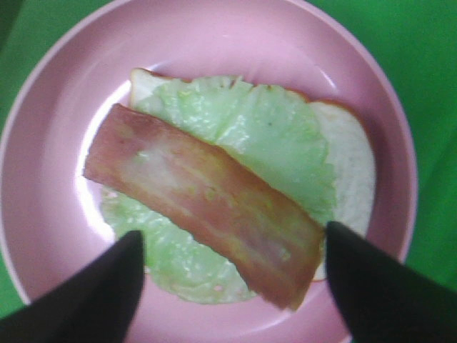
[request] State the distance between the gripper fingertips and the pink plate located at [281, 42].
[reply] approximately 11.6 cm
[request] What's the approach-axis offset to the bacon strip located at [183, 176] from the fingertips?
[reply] approximately 6.2 cm
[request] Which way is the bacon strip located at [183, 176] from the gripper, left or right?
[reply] left
